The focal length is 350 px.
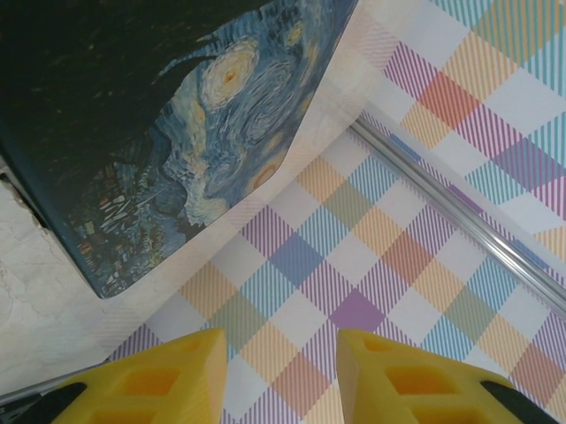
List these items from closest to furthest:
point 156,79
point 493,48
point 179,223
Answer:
1. point 156,79
2. point 179,223
3. point 493,48

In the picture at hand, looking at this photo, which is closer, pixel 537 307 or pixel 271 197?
pixel 271 197

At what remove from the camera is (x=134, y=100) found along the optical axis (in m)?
0.08

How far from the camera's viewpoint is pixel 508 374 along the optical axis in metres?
0.72

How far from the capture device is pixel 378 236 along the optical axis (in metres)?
0.79

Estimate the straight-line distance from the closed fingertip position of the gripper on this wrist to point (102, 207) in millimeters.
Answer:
65

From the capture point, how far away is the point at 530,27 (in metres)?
0.45

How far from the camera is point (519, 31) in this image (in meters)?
0.46

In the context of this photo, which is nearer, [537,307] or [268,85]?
[268,85]

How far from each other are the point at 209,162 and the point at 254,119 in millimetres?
25

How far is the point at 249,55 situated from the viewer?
10.2cm

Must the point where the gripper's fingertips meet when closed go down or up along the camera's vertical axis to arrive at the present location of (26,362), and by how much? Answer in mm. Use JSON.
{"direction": "down", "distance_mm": 115}

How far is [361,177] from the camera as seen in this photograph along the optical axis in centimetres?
82.1

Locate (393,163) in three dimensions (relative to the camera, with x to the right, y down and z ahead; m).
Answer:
(0.271, -0.116, 0.817)

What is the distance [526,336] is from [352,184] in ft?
1.65

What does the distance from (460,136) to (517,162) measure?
0.11 m

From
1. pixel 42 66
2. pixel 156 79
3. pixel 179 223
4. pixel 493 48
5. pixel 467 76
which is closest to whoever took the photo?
pixel 42 66

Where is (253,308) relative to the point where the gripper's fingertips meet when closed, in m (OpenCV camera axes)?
(-0.052, 0.163, 0.626)

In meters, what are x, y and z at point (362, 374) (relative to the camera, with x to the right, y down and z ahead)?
(0.016, 0.031, 0.066)

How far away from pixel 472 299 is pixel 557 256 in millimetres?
183

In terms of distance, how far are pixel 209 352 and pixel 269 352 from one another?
673 mm

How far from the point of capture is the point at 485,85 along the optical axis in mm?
545

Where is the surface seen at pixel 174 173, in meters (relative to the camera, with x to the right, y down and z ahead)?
(-0.036, -0.014, 0.121)

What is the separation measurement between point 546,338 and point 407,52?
678 mm

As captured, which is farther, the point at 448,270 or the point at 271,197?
the point at 448,270

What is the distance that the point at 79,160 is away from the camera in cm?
8.0

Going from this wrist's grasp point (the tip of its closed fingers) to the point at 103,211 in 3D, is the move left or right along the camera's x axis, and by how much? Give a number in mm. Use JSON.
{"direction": "left", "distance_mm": 53}
